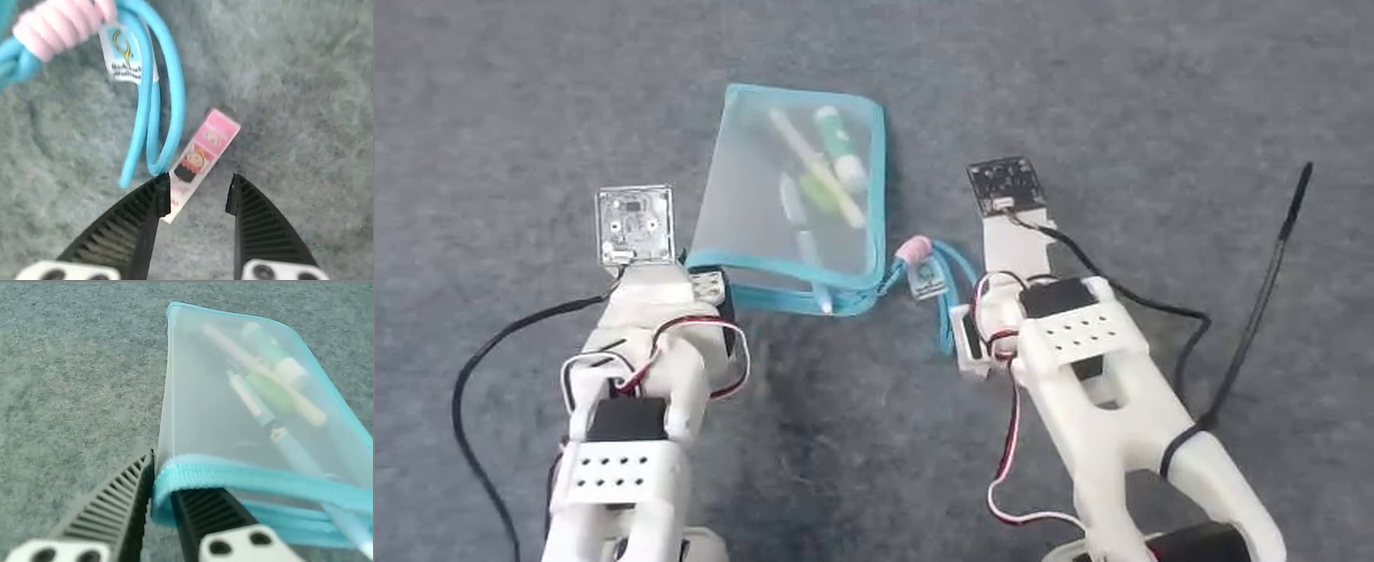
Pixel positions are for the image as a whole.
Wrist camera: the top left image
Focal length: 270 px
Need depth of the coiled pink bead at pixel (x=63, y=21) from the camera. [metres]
That's 0.099 metres.

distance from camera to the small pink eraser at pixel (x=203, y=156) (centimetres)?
It's 12.6 centimetres away.

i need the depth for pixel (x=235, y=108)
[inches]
Approximately 5.4 inches.

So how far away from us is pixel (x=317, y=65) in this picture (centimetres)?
Pixel (x=317, y=65) sits about 13.2 centimetres away.

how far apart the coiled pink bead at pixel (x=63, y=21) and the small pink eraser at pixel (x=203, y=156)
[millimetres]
About 77 millimetres, straight-line.

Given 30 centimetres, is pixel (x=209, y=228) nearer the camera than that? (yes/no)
Yes

